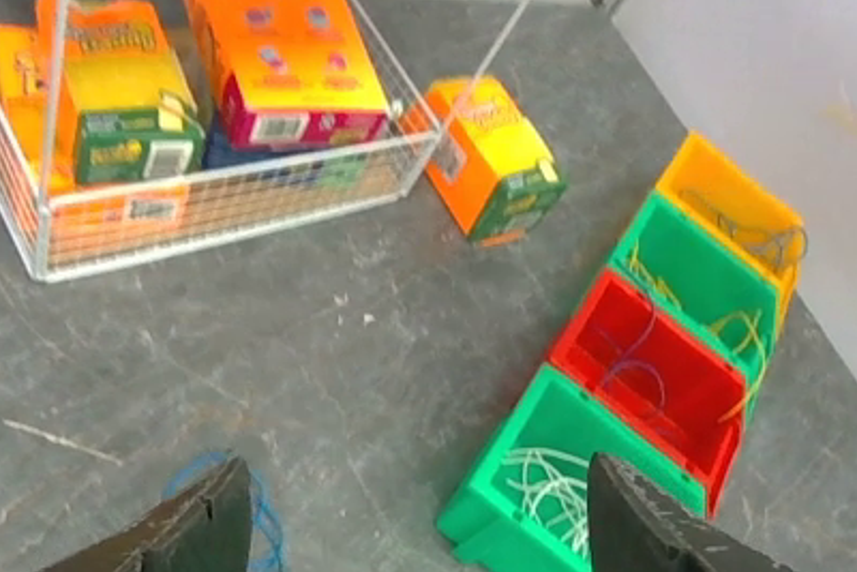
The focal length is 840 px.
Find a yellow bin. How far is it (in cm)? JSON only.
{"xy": [765, 232], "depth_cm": 80.8}
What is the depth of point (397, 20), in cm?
82.1
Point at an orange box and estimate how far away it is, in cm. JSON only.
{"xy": [279, 39], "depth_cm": 55.7}
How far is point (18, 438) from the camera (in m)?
0.48
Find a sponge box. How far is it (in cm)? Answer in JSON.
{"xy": [127, 108], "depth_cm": 49.1}
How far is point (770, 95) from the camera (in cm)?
90.5
